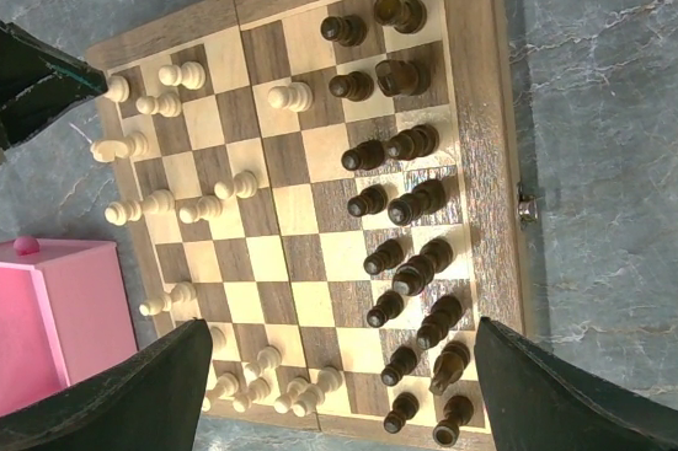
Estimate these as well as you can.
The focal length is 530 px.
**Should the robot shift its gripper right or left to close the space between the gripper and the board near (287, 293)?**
Left

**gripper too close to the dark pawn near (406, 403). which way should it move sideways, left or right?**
Left

